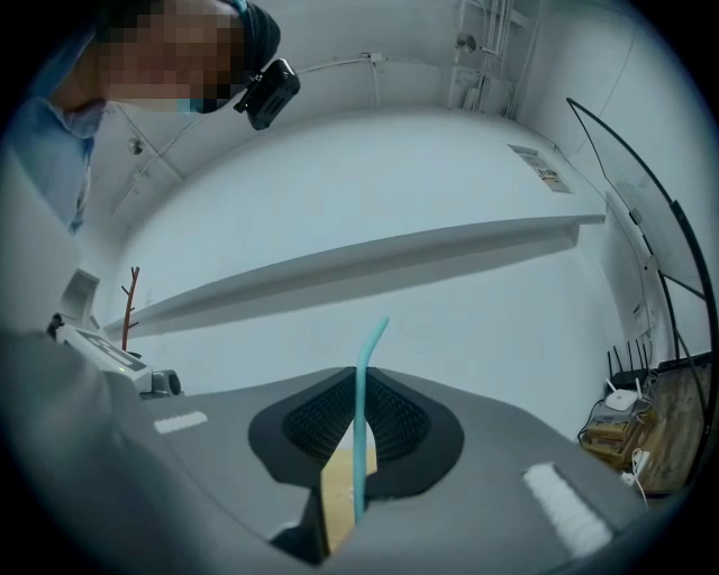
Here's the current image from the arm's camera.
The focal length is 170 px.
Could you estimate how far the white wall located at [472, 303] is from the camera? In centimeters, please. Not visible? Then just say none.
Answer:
65.0
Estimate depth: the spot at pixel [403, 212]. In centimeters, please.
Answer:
66.0
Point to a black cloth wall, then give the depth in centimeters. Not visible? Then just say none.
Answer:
none
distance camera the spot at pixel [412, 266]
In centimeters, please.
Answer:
74.8
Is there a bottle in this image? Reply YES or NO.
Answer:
NO
